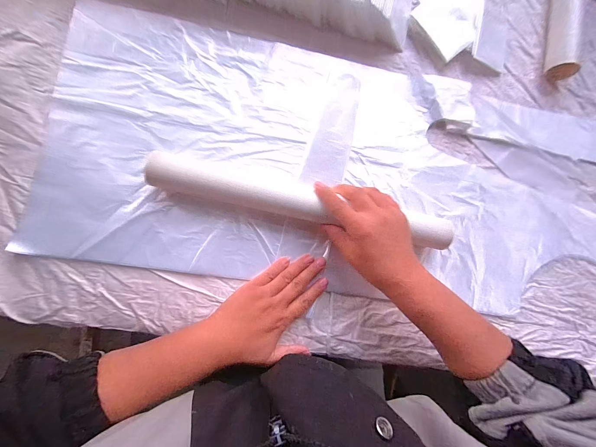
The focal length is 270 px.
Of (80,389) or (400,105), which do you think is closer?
(80,389)

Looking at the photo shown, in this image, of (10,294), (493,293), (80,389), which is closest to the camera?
(80,389)

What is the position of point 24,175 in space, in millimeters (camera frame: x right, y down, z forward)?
(-305, -53, 297)

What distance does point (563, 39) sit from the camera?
393 mm

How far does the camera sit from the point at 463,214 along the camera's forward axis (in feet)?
1.205

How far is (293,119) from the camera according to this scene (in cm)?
34.6

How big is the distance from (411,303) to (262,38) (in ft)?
1.221

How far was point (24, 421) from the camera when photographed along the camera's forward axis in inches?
7.56

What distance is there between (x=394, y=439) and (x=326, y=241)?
0.212 m

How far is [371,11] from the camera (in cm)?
33.2

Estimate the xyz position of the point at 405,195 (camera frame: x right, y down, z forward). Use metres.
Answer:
(0.144, -0.038, 0.360)

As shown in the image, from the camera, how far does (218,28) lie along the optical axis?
0.343 metres

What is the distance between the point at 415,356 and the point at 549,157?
347 mm

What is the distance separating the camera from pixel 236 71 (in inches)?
13.46

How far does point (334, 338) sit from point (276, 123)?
28.3cm

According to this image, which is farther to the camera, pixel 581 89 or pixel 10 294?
pixel 581 89

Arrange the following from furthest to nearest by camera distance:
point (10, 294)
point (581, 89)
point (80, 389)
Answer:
point (581, 89) → point (10, 294) → point (80, 389)

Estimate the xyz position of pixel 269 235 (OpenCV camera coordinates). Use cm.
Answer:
(-3.6, 1.5, 33.1)

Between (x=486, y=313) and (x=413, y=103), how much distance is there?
30.2 centimetres

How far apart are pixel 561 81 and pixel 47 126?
2.318 ft

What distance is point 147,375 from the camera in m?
0.244

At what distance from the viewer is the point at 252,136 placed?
1.116 ft

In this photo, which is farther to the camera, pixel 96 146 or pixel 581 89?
pixel 581 89
